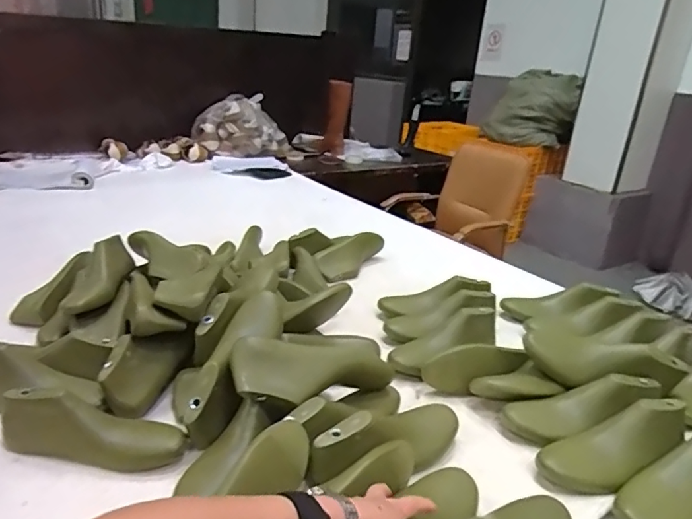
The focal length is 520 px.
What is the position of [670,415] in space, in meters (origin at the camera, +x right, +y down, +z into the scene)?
(0.461, 0.222, 0.774)

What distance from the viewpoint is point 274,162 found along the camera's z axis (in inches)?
91.76

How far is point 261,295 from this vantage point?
0.847 metres

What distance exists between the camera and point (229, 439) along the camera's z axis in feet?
2.217

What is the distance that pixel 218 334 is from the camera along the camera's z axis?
0.797 metres

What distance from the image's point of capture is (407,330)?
3.359 feet

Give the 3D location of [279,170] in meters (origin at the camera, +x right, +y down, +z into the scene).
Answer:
(-0.294, -0.393, 2.244)

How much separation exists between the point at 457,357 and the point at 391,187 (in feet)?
6.176

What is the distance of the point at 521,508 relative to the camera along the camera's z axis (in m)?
0.630

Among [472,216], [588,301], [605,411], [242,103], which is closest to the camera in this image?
[605,411]

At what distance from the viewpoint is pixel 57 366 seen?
30.13 inches

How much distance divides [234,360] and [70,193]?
53.43 inches

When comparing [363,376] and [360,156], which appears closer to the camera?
[363,376]

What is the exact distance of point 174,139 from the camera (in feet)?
7.298

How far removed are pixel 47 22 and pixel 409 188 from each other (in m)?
1.749

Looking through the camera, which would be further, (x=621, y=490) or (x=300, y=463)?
(x=621, y=490)

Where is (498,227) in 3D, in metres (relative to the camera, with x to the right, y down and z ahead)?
(0.689, -0.146, 2.403)

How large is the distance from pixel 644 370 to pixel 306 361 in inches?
21.08

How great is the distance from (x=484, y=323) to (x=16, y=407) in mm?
790

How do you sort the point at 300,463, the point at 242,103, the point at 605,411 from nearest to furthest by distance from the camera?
the point at 300,463
the point at 605,411
the point at 242,103

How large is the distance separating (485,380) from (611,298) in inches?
16.04

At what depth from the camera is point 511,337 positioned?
1124mm

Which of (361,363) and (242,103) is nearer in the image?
(361,363)
